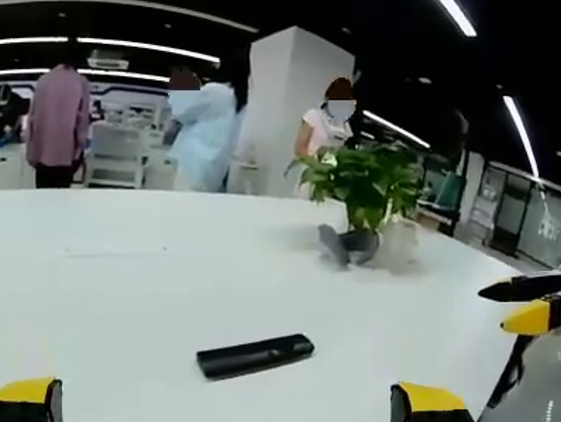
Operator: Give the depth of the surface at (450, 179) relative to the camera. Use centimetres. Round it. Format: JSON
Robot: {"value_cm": 171}
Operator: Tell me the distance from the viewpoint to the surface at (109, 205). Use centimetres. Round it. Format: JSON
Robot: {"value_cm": 79}
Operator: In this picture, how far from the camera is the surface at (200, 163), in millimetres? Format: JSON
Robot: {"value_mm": 1678}
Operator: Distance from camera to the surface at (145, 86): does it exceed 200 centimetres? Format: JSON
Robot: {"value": true}
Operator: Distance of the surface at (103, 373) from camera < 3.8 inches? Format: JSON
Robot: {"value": false}
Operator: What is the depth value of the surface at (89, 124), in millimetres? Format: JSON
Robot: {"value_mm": 1654}
